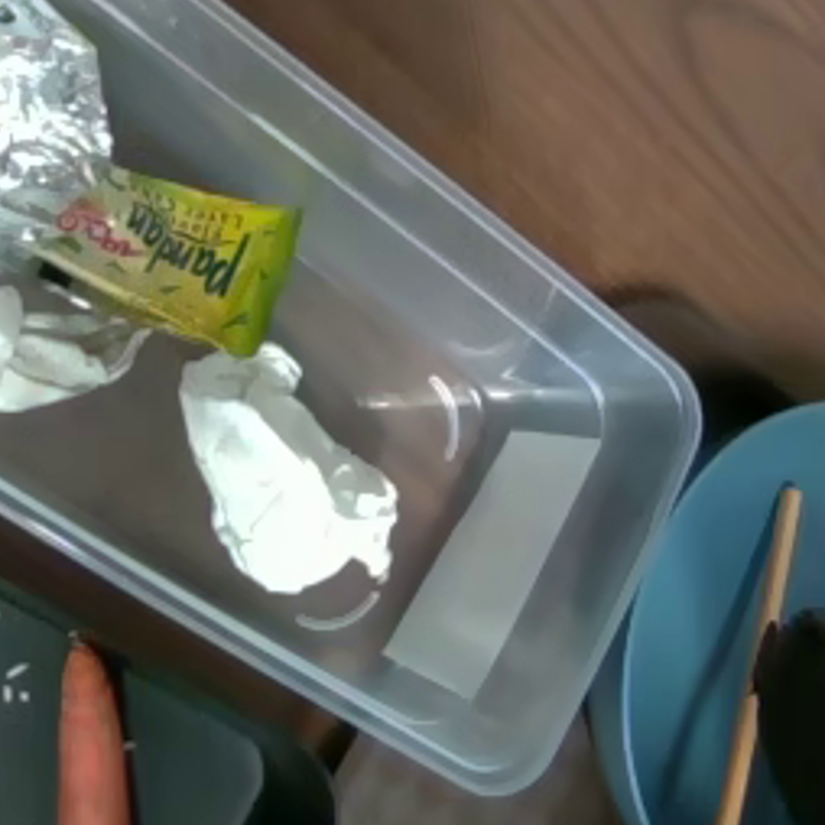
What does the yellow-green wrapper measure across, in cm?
6.9 centimetres
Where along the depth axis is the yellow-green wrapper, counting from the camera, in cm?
32.0 centimetres
